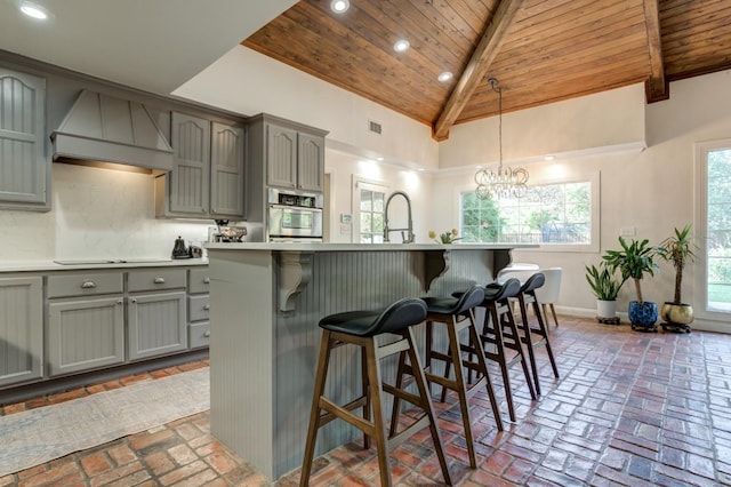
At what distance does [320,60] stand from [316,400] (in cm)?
420

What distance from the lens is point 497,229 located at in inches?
261

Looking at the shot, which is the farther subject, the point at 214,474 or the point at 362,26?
the point at 362,26

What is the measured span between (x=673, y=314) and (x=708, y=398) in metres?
2.48

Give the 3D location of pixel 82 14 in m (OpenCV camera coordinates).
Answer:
(-1.72, -1.39, 2.23)

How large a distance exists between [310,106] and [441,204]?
11.6ft

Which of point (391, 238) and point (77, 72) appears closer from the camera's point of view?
point (77, 72)

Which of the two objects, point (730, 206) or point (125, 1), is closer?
point (125, 1)

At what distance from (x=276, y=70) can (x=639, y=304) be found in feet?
17.9

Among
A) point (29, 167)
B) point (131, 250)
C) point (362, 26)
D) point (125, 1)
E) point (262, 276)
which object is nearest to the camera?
point (262, 276)

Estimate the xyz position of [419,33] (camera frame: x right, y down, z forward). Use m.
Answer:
(0.69, -2.66, 4.66)

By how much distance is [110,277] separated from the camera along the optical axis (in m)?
2.94

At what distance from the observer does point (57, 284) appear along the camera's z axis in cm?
269

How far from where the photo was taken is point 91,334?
2854 mm

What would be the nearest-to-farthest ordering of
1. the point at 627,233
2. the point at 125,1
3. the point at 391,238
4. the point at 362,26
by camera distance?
the point at 125,1, the point at 362,26, the point at 627,233, the point at 391,238

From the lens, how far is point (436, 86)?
577cm

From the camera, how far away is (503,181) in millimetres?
5156

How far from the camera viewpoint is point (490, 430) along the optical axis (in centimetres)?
217

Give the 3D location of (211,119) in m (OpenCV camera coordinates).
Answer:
(-1.58, -1.27, 3.78)

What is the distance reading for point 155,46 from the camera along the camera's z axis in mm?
2613

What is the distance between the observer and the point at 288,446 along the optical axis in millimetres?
1758

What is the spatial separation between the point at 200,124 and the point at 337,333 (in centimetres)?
303

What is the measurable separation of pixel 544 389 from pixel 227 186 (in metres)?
3.50
